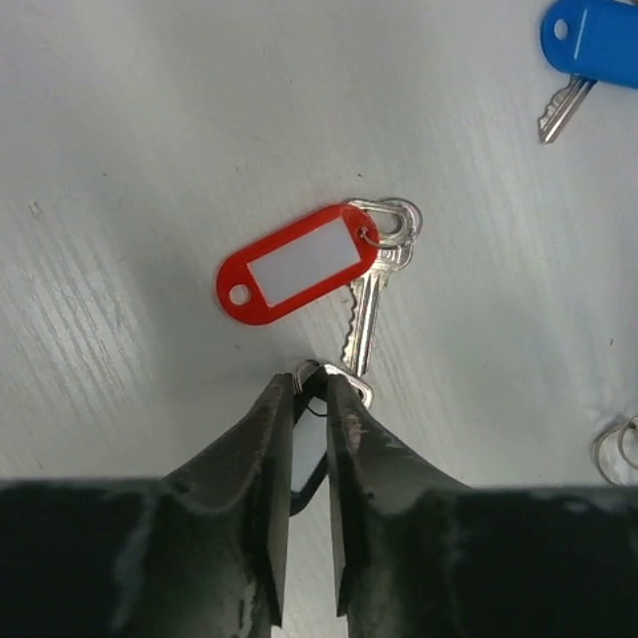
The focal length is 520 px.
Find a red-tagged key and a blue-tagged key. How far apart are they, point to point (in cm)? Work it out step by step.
Red-tagged key: at (327, 249), depth ~ 14.6 cm
Blue-tagged key: at (608, 40), depth ~ 15.1 cm
Gap across the image ~ 10.4 cm
Depth gap = 15.1 - 14.6 = 0.5 cm
Straight-line distance = sqrt(gap across the image**2 + depth gap**2) = sqrt(10.4**2 + 0.5**2) = 10.4 cm
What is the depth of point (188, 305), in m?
0.143
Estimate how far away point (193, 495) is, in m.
0.070
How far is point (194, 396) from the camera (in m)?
0.149
